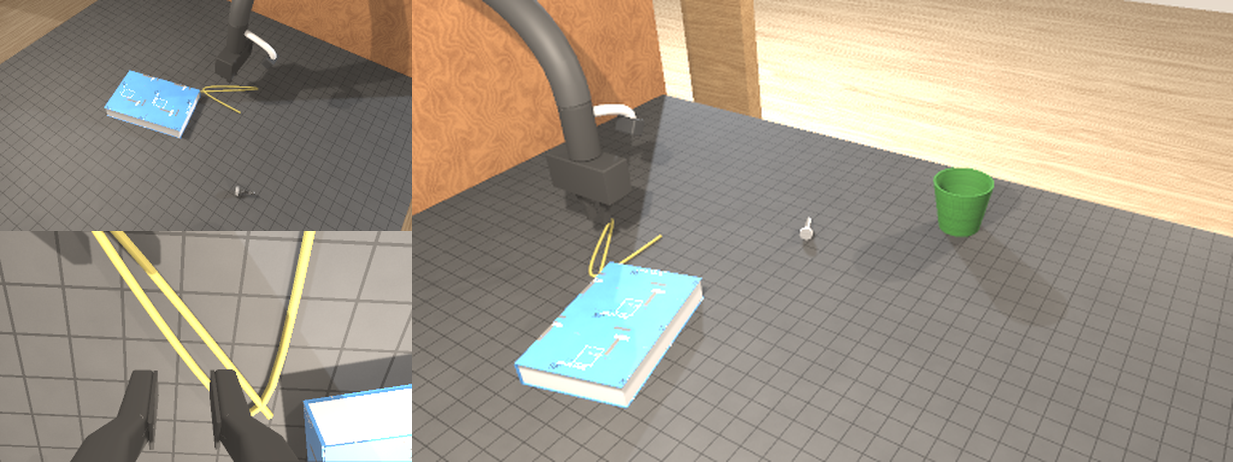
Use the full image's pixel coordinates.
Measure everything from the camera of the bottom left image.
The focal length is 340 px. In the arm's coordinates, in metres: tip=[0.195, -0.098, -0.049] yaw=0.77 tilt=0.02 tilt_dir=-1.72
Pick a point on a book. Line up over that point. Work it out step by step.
Book: pixel (410, 427)
Going straight down, the gripper lands at: (185, 317)
Offset right in the image ≈ 0.109 m
Offset up in the image ≈ -0.047 m
Image right, in the arm's axes = (cos(yaw), sin(yaw)) = (cos(0.77), sin(0.77)) = (0.718, 0.696)
Image up, in the arm's axes = (-sin(yaw), cos(yaw)) = (-0.696, 0.718)
Move = offset right × image right + offset up × image up = 0.109 × (0.718, 0.696) + (-0.047) × (-0.696, 0.718) = (0.111, 0.042) m
New position = tip + move = (0.195, -0.098) + (0.111, 0.042) = (0.306, -0.056) m
Distance to move = √(0.111² + 0.042²) = 0.119 m
Lined up to begin with (within 0.02 m)? 0.119 ≥ 0.02, so no
